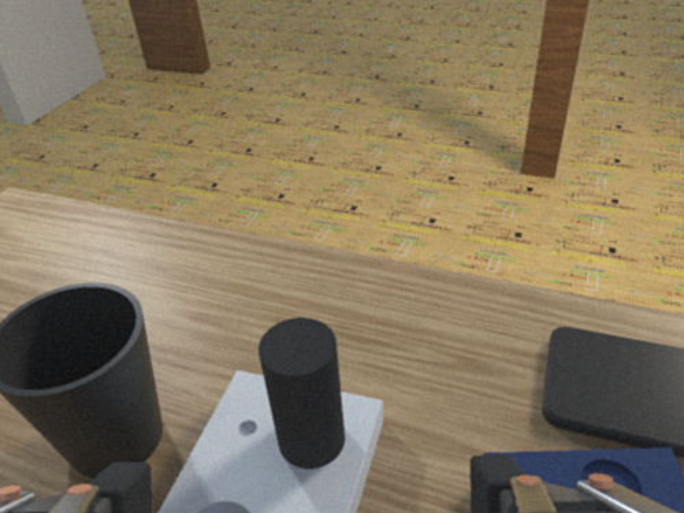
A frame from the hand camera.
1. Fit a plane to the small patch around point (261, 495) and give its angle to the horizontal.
roughly 0 deg
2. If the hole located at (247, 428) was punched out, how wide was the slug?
roughly 9 millimetres
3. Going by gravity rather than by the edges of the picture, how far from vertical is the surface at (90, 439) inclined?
roughly 8 deg
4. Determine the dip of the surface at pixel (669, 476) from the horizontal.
roughly 0 deg
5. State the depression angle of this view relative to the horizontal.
roughly 39 deg
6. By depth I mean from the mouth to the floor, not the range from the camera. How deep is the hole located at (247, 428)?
roughly 3 millimetres
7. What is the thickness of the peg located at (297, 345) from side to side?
roughly 32 millimetres
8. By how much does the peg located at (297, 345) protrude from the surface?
roughly 65 millimetres
